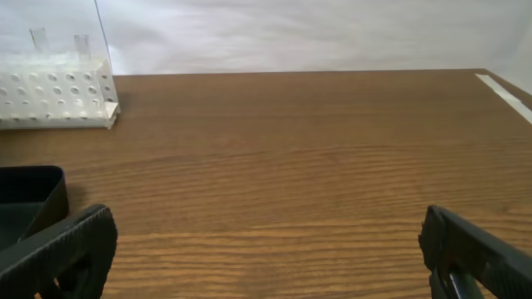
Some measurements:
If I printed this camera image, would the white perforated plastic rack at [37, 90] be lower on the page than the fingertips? no
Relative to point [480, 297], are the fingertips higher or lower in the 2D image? higher
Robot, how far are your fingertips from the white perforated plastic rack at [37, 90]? ~445 millimetres
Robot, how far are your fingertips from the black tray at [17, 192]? ~337 millimetres
